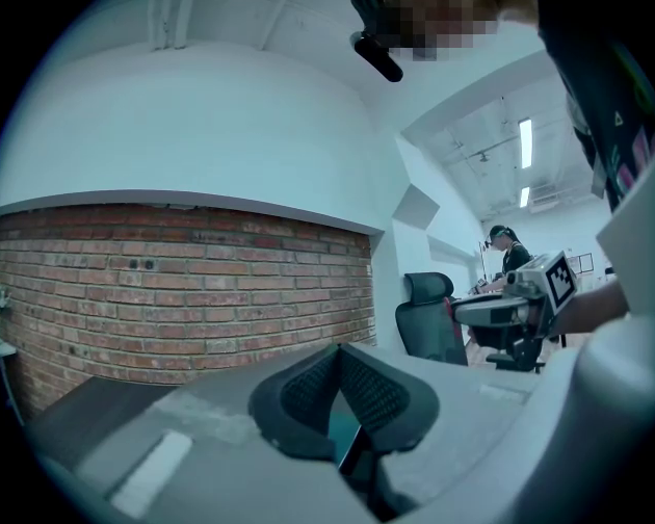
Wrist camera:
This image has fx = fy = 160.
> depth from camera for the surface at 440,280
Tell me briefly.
The surface at 440,280 lies at roughly 73.5 cm from the camera.
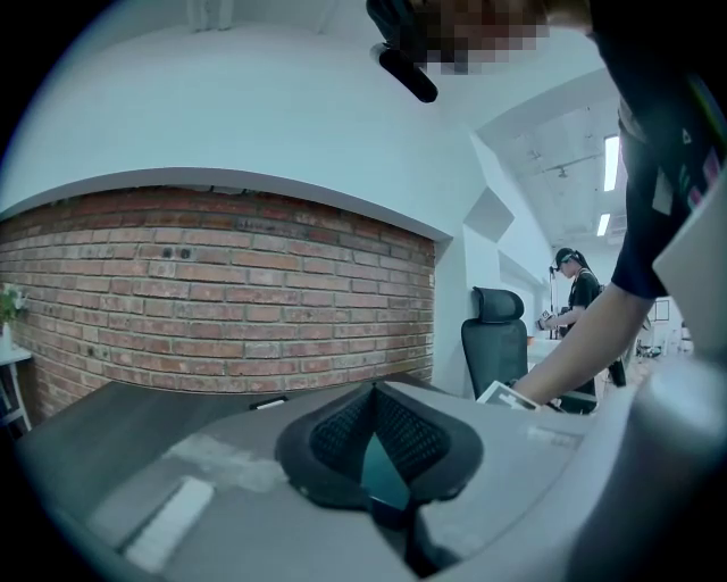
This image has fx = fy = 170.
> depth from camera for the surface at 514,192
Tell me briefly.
The surface at 514,192 lies at roughly 153.2 cm from the camera.
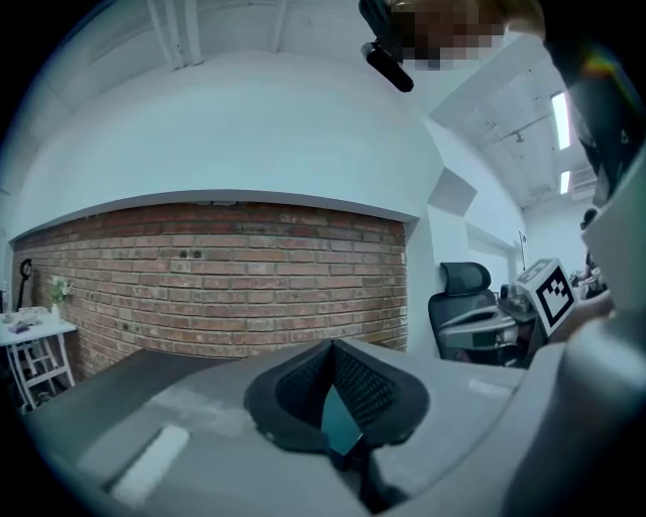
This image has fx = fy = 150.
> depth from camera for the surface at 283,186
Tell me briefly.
The surface at 283,186 lies at roughly 53.0 cm from the camera.
